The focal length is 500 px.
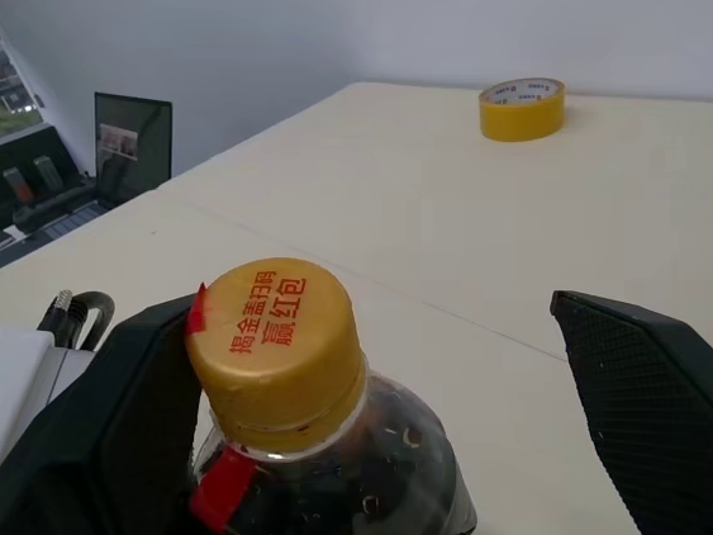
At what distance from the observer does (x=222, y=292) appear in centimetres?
8.8

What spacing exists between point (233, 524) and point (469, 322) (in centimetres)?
26.9

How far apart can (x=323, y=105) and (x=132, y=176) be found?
0.400m

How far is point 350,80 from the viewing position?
0.910 metres

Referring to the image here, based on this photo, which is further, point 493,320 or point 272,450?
point 493,320

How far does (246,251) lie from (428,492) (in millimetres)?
406

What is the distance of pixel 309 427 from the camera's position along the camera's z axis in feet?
0.278

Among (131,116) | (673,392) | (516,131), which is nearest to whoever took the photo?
(673,392)

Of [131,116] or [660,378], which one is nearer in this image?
[660,378]

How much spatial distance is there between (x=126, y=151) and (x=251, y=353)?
3.210 feet

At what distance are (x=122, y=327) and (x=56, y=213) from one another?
1.042 meters

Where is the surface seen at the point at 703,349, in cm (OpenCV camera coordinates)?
(5.0, 1.2, 7.4)

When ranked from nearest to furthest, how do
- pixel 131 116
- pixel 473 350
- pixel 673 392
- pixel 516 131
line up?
pixel 673 392, pixel 473 350, pixel 516 131, pixel 131 116

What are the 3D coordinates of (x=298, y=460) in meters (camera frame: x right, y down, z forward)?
(-0.011, 0.036, 0.093)

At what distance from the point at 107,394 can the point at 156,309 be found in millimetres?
25

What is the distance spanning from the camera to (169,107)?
0.855 meters

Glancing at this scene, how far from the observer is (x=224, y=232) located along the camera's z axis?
0.531 m

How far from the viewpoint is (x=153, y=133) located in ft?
2.899

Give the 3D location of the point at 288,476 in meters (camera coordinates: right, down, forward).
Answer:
(-0.013, 0.039, 0.093)

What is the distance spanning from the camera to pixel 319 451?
3.60 inches

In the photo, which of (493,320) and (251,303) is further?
(493,320)

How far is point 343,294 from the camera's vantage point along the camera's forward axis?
87 millimetres

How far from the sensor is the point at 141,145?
903 millimetres
